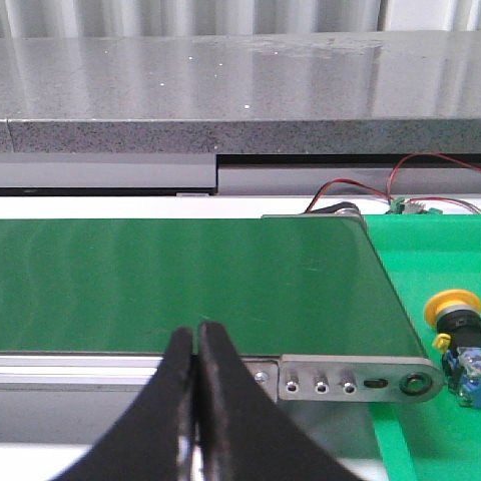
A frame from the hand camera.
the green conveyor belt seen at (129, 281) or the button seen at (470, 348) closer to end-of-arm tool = the green conveyor belt
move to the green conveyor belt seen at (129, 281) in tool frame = 47 mm left, 73 mm down, 189 mm forward
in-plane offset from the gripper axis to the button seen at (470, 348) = 168 mm right, 108 mm down
